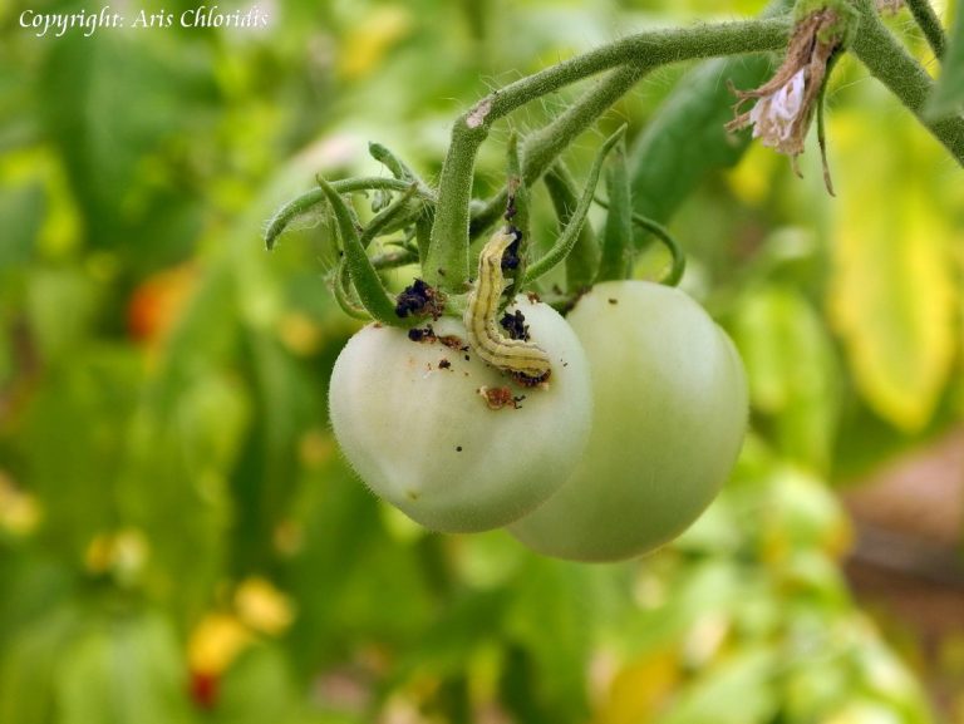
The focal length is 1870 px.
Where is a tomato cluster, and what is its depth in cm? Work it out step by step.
Location: (552, 432)
Edge pixels: (334, 428), (744, 417)
Apparent size = sqrt((744 - 334)^2 + (428 - 417)^2) = 410 px
True size: about 6.7 cm
Distance from the camera = focal length * true size / apparent size = 1870 * 6.7 / 410 = 30.6 cm
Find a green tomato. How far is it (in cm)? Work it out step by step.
Location: (645, 424)
Edge pixels: (605, 560), (683, 294)
Apparent size = sqrt((683 - 605)^2 + (560 - 294)^2) = 277 px
True size: about 4.9 cm
Distance from the camera = focal length * true size / apparent size = 1870 * 4.9 / 277 = 33.1 cm
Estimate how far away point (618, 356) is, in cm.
33.3
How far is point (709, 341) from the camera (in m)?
0.34
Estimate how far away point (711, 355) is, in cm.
33.5
